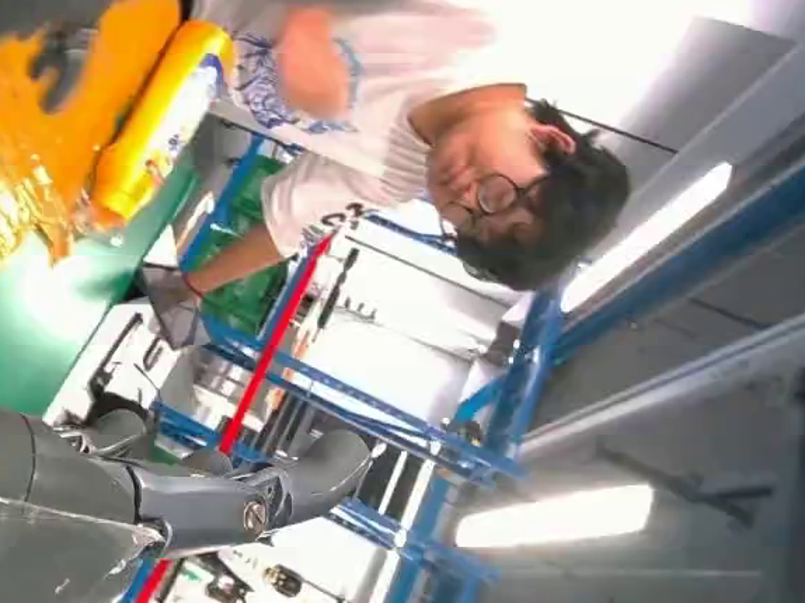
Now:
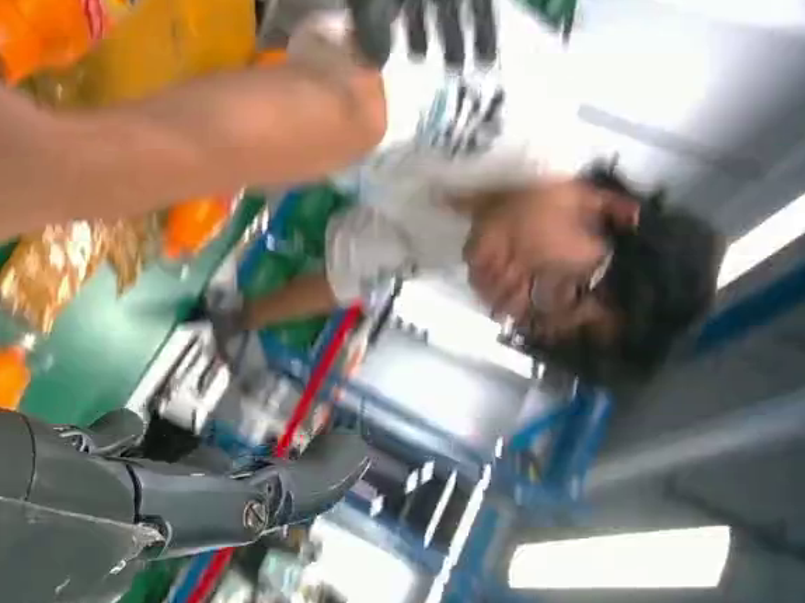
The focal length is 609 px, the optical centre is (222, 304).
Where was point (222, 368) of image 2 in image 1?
[165, 346]
